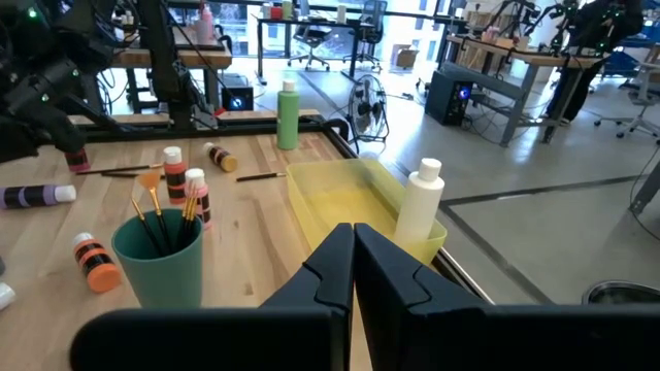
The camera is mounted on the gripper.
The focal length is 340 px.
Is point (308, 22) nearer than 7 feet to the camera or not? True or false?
False.
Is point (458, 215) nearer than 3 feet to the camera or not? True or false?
False.
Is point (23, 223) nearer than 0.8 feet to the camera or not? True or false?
False.
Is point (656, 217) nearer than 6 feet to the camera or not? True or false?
False.
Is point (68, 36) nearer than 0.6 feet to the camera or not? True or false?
False.
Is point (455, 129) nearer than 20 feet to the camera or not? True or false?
True.
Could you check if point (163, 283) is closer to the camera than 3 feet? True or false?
True.
